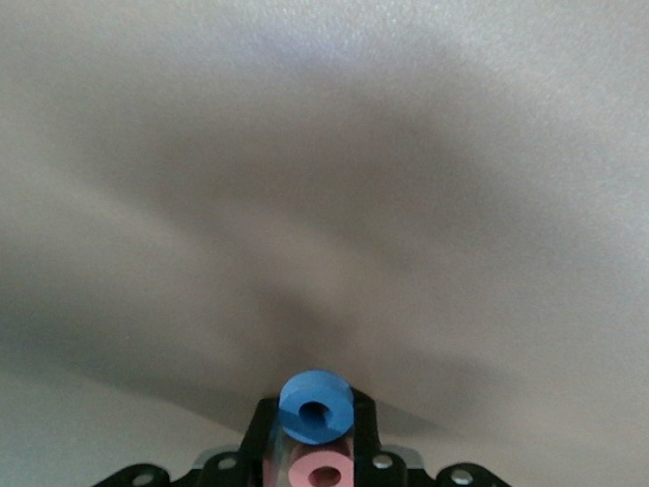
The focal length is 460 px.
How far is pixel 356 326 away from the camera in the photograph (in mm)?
145

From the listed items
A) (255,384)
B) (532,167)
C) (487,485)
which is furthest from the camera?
(255,384)

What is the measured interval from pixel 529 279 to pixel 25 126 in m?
0.15

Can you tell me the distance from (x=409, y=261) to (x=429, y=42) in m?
0.06

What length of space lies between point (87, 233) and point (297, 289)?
0.06 metres

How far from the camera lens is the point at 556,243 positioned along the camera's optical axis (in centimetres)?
13.1

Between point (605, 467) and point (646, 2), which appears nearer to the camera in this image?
point (646, 2)

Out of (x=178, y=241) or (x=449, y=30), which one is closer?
(x=449, y=30)

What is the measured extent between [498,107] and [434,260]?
0.04m

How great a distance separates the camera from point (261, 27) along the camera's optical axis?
4.48 inches

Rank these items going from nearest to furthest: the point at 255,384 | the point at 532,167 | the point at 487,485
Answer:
the point at 487,485 < the point at 532,167 < the point at 255,384

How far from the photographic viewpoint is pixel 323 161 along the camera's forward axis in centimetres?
12.5

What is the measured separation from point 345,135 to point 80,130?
2.78 inches

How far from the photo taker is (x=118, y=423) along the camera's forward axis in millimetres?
163

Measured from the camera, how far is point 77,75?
0.394 ft

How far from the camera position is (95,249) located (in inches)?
5.45

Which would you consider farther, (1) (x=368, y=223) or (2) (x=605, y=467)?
(2) (x=605, y=467)

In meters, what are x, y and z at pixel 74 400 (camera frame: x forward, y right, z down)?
(0.160, -0.086, 0.054)

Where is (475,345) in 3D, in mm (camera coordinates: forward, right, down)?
(146, 49, 33)

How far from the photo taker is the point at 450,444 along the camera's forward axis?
16.2cm

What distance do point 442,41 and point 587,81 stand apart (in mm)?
39

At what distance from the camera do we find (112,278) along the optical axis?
142 mm

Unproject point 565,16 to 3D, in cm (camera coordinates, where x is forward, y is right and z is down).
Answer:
(10.9, 5.8, -5.5)
